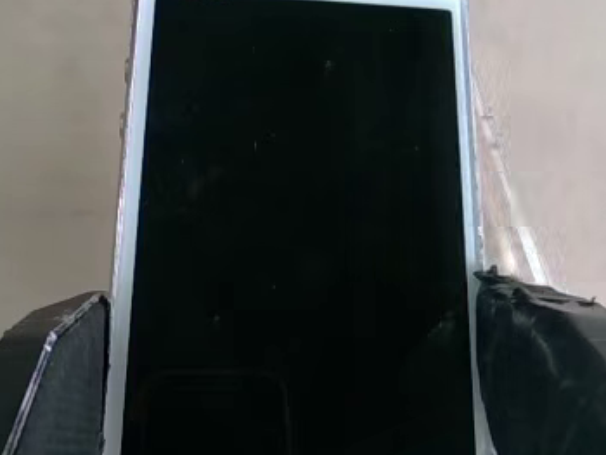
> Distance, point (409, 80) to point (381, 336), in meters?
Roughly 0.043 m in a straight line.
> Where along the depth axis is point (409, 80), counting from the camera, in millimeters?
Roughly 116 mm from the viewpoint.
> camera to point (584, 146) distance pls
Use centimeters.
Depth: 15.0 cm.
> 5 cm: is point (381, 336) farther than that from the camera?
Yes.
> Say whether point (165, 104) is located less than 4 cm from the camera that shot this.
No.
